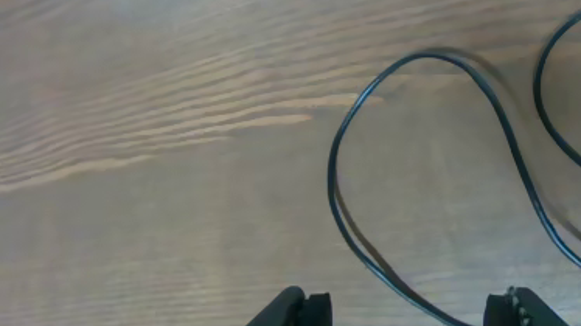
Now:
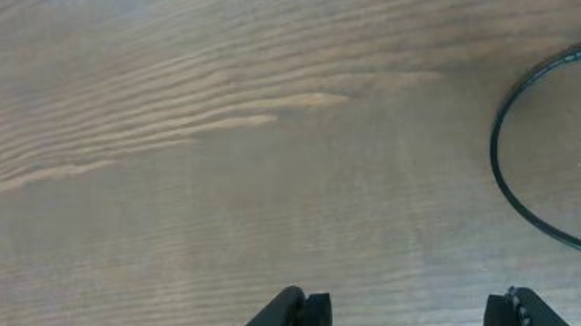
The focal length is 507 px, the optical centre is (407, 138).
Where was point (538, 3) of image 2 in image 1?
[577, 7]
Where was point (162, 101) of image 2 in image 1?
[200, 98]
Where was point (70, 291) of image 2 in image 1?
[109, 280]
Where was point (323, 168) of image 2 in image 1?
[357, 168]
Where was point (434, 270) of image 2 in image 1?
[466, 274]
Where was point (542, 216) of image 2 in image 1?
[578, 223]
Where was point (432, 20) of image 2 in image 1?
[469, 23]
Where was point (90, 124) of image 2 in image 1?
[131, 120]
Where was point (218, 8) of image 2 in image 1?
[256, 8]
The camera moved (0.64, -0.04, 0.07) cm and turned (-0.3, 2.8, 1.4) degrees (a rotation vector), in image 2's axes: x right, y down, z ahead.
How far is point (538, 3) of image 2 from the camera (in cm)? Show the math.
In image 1: (577, 7)
Lens distortion: small
With the camera's turn undone = (577, 7) rotated by (0.3, -2.8, -1.4) degrees = (547, 2)
Shift in x = 547 - 538 = 9 px, too small to triangulate
Depth ≈ 35.2 cm
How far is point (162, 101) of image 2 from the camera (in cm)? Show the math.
In image 1: (200, 98)
Lens distortion: small
With the camera's turn undone = (200, 98) rotated by (0.3, -2.8, -1.4) degrees = (169, 100)
Shift in x = 169 - 162 = 7 px, too small to triangulate
Depth ≈ 43.0 cm
